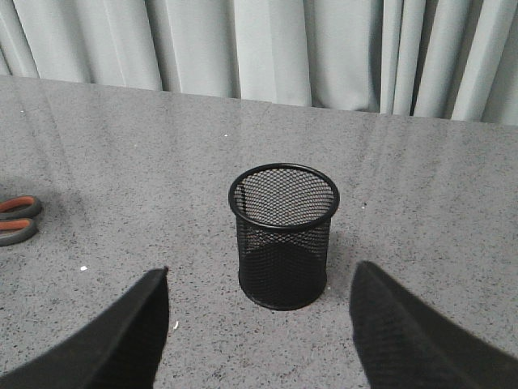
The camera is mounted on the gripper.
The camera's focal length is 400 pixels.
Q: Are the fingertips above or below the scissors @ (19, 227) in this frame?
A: below
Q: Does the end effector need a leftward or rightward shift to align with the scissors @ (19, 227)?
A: left
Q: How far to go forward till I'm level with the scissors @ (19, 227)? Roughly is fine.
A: about 11 inches
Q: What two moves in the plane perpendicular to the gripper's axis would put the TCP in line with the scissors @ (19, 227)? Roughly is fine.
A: 10 inches left, then 5 inches down
